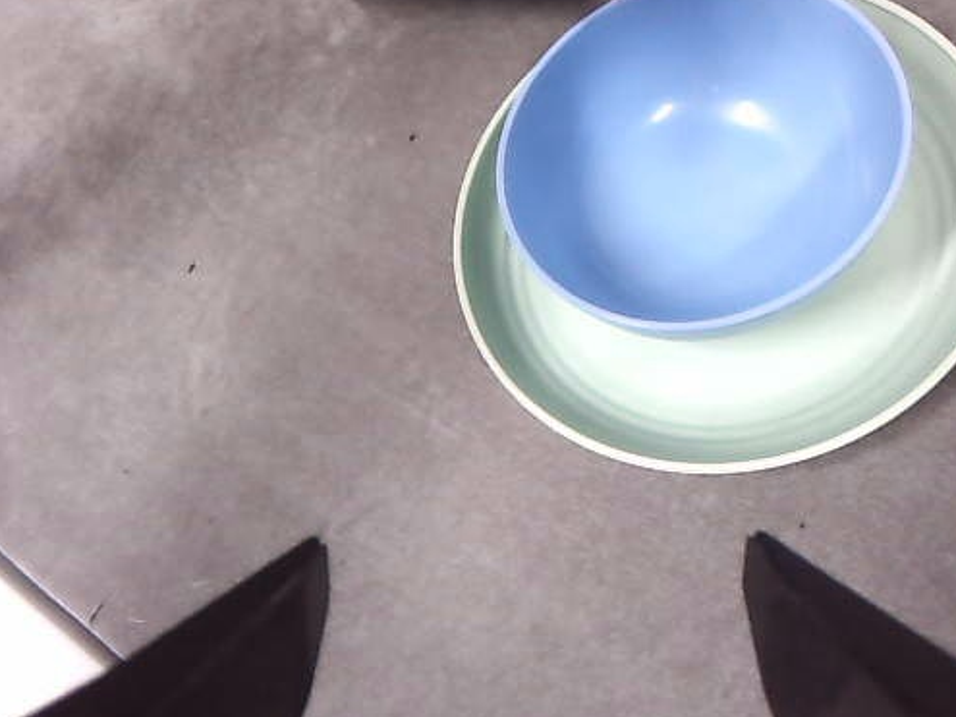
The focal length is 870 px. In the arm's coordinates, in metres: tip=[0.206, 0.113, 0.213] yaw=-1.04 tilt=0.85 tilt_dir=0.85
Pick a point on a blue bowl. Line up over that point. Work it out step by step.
Blue bowl: at (705, 147)
Where the gripper would land: (727, 671)
Error right in the image ≈ 0.010 m (as if seen from straight overhead; perspective puts the point's pixel left of the landing spot)
Error up in the image ≈ 0.196 m
Image right, in the arm's axes = (cos(yaw), sin(yaw)) = (cos(-1.04), sin(-1.04)) = (0.506, -0.862)
Image up, in the arm's axes = (-sin(yaw), cos(yaw)) = (0.862, 0.506)
Move = error right × image right + error up × image up = 0.010 × (0.506, -0.862) + 0.196 × (0.862, 0.506) = (0.174, 0.091) m
New position = tip + move = (0.206, 0.113) + (0.174, 0.091) = (0.380, 0.204) m
Length of the move = √(0.174² + 0.091²) = 0.196 m
Lined up to begin with (within 0.02 m)? 0.196 ≥ 0.02, so no
